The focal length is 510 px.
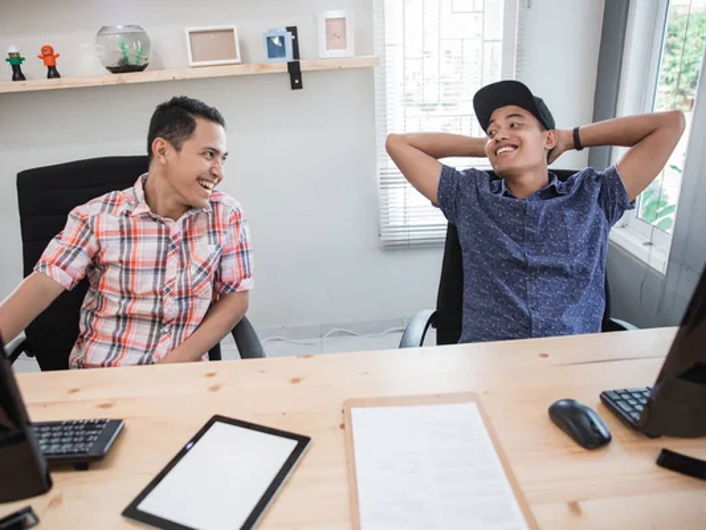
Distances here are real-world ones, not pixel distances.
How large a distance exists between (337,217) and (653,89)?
4.90 feet

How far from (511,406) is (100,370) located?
82 centimetres

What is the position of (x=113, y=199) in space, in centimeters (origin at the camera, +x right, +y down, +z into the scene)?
(-65, -18, 136)

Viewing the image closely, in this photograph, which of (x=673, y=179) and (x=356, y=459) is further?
(x=673, y=179)

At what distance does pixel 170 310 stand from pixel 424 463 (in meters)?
0.88

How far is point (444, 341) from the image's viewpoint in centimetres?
150

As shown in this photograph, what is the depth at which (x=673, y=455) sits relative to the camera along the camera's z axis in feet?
2.52

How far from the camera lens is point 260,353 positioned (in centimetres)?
125

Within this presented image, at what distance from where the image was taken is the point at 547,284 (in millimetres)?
1410

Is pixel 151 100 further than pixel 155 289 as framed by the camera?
Yes

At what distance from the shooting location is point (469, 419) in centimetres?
86

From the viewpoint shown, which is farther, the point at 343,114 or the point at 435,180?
the point at 343,114

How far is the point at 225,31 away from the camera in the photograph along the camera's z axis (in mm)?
2151

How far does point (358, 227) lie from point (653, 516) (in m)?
2.01

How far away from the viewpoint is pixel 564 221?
1425 millimetres

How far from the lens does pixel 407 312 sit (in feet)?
9.08

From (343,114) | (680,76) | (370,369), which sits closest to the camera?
(370,369)

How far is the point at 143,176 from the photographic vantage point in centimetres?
140

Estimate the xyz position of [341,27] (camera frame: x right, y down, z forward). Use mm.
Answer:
(-52, -1020, 2173)

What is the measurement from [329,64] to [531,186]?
1.08m

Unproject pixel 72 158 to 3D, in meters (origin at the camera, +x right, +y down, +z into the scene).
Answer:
(-1.32, -0.50, 2.35)

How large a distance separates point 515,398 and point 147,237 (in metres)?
1.01

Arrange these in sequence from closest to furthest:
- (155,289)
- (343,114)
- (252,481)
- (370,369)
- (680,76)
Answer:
(252,481) → (370,369) → (155,289) → (680,76) → (343,114)
